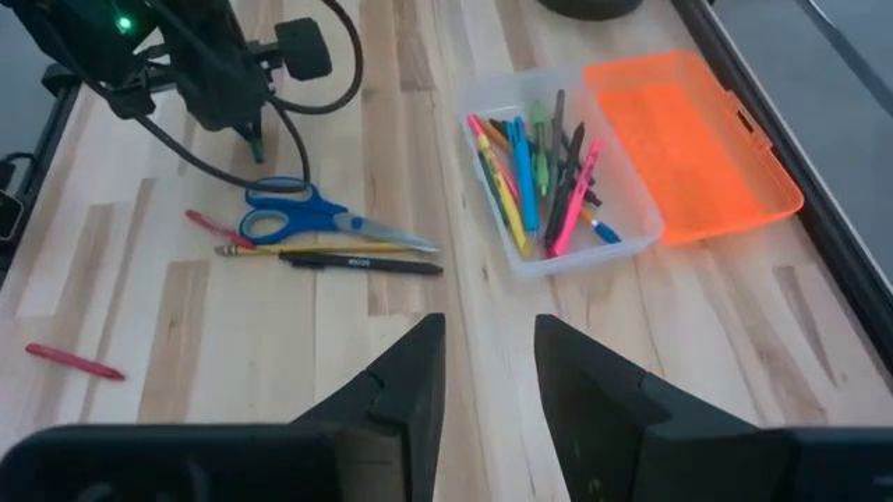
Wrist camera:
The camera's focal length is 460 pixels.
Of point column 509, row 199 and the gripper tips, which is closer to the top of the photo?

point column 509, row 199

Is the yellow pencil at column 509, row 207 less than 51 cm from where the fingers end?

yes

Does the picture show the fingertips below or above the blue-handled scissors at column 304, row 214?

below

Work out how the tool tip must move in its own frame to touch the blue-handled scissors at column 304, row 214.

left 14.3 cm / down 5.5 cm / forward 30.8 cm

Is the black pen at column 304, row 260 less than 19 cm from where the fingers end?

no

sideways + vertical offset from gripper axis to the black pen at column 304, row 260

left 13.6 cm / down 8.7 cm

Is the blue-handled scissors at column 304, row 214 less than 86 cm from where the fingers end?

yes

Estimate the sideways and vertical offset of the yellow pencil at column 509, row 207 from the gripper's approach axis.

right 4.4 cm / down 4.7 cm

